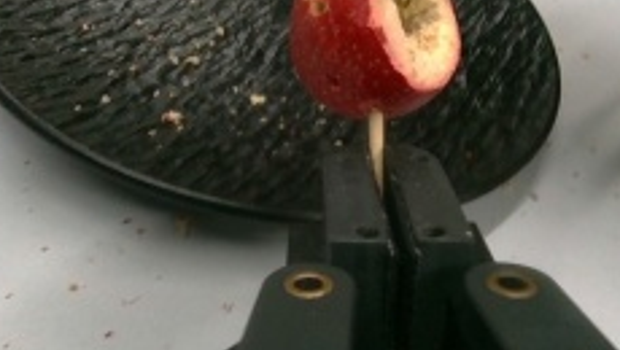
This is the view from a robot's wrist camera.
- Checking: how far is point column 276, row 133 from my camera right now?
A) 25.7 centimeters B) 17.1 centimeters C) 11.3 centimeters D) 38.8 centimeters
- B) 17.1 centimeters
- please estimate depth for point column 518, row 300
A) 3.9 centimeters B) 11.9 centimeters C) 2.3 centimeters D) 6.8 centimeters
- D) 6.8 centimeters
- How far away does point column 316, row 9 sit from the point where this was shot?
A) 1.4 centimeters B) 4.8 centimeters C) 8.8 centimeters D) 2.6 centimeters
- C) 8.8 centimeters
- camera to point column 44, row 149 distance pls
A) 16.3 centimeters B) 11.2 centimeters C) 23.8 centimeters
- A) 16.3 centimeters
- How far away from the viewer does point column 443, row 122 sit?
A) 10.3 centimeters B) 18.9 centimeters
- B) 18.9 centimeters
